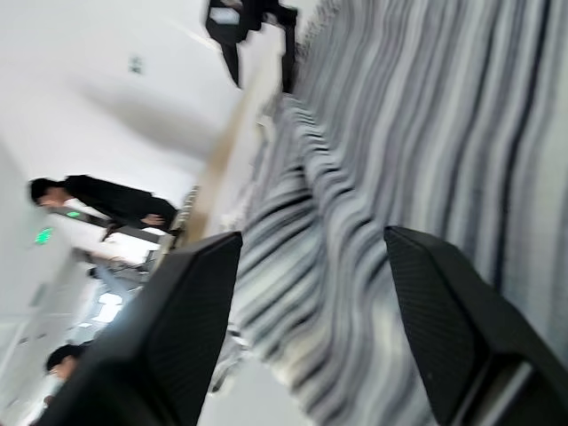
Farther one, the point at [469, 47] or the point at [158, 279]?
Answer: The point at [469, 47]
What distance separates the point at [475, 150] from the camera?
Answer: 116 millimetres
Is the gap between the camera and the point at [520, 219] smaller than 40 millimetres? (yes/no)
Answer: No
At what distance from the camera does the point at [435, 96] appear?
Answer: 144 millimetres
